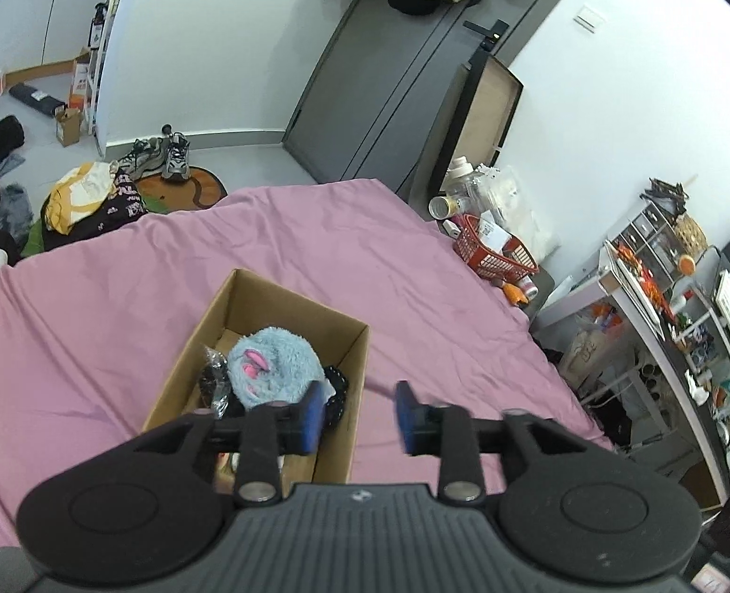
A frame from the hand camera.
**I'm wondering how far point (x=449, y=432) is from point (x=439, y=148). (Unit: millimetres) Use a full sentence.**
The Euclidean distance from point (x=439, y=148) to point (x=449, y=432) measures 835mm.

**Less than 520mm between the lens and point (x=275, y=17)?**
no

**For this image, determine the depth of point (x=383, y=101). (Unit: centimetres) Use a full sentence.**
From the viewpoint of this photo, point (x=383, y=101) is 123.4cm away.

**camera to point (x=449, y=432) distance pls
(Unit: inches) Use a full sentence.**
The z-distance from the camera to point (x=449, y=432) is 3.3in.

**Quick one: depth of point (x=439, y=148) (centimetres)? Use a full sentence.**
Relative to the camera, point (x=439, y=148) sits at a depth of 79.7cm.

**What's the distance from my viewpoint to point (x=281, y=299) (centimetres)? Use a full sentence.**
The estimated depth of point (x=281, y=299) from the camera is 34.7cm.

